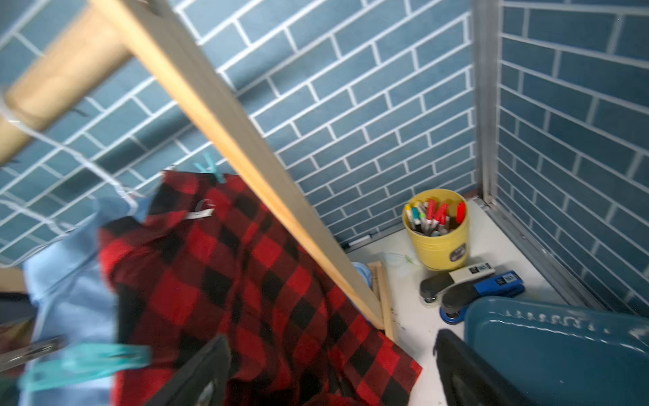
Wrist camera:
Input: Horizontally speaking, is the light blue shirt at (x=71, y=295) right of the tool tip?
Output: No
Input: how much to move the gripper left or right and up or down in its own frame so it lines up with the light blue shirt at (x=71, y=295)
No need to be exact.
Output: It's 287 mm to the left and 105 mm down.
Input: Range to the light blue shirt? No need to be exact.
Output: About 253 mm from the camera.
